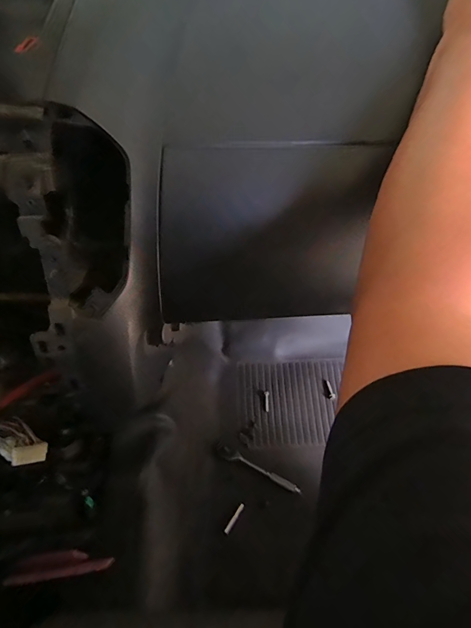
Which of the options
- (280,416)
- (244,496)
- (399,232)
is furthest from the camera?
(280,416)

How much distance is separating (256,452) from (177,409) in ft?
0.709

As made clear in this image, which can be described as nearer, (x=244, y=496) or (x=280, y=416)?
(x=244, y=496)

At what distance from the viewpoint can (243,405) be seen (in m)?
0.921

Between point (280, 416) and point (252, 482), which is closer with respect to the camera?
point (252, 482)

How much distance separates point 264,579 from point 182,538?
7.00 inches

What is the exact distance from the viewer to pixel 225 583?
2.280 feet

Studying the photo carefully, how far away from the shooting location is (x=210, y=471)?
31.80 inches

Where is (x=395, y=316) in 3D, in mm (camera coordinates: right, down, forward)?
(82, 1, 194)

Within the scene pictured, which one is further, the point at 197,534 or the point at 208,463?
the point at 208,463

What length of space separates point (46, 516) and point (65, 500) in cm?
2.5

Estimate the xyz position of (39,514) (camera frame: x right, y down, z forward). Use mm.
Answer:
(-234, 240, 455)

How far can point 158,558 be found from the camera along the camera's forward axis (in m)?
0.631

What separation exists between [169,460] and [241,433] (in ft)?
0.683

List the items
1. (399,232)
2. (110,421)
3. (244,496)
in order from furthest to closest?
(244,496), (110,421), (399,232)

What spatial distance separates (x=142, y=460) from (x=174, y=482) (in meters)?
0.093

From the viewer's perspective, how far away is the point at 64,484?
0.473m

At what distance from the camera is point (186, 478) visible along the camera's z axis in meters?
0.760

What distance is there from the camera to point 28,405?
1.549ft

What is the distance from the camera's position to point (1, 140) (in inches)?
11.99

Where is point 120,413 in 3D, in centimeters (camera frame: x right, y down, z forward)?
(-14.8, 12.9, 49.0)

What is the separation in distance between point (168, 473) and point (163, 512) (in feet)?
0.217

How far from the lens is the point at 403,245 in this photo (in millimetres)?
215
